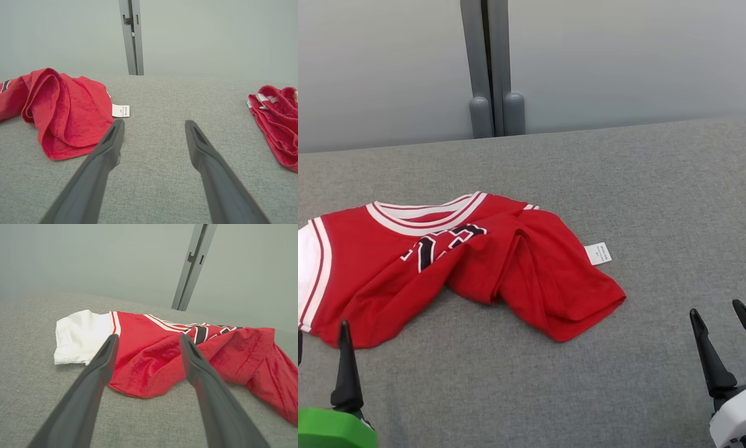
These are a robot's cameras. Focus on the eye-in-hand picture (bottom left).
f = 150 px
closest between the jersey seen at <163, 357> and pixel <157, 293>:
The jersey seen at <163, 357>.
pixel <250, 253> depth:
613 millimetres.
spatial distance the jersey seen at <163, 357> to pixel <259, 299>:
759 millimetres.
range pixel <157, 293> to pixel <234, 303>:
383 millimetres.
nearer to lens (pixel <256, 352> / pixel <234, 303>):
Pixel <256, 352>.
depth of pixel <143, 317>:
329 millimetres.
